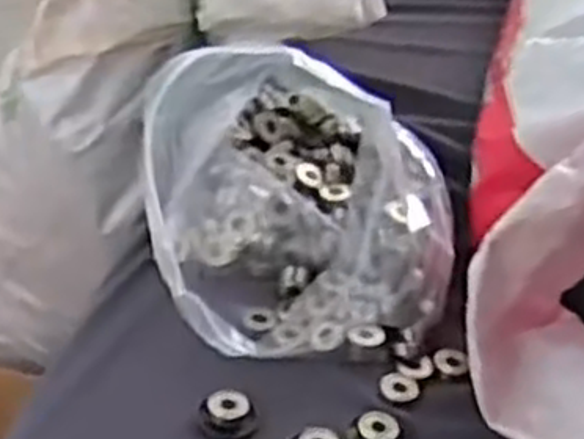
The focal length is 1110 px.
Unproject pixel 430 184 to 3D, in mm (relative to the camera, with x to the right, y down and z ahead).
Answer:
(90, -23, 718)

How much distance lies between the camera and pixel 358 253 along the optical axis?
2.158ft

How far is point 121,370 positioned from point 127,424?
0.102ft

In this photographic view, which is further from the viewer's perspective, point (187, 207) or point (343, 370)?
point (187, 207)

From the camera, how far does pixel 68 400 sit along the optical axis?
0.589 meters

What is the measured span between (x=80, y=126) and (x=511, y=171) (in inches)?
13.60

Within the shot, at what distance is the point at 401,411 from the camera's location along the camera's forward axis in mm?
618

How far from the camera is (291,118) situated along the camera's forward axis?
2.530ft

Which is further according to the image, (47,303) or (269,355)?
(47,303)

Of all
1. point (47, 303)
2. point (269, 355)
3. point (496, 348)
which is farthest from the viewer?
point (47, 303)

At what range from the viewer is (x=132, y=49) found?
34.50 inches

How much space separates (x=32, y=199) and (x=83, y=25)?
0.495 feet

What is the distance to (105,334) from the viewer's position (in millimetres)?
620

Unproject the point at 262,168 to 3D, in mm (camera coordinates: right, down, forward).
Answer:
(-19, -33, 714)

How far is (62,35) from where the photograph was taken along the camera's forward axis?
870mm

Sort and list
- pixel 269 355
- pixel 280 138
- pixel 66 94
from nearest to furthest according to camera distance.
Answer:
pixel 269 355 < pixel 280 138 < pixel 66 94

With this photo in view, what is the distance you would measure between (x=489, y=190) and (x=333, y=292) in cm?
12.9

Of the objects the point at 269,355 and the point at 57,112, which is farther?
the point at 57,112

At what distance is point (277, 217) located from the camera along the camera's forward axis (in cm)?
69.7

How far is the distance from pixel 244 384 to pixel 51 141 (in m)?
0.331

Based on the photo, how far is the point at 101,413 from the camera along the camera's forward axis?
587mm

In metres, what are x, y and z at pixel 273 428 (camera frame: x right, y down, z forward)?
(-0.010, 0.112, 0.600)

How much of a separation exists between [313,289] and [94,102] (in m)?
0.288
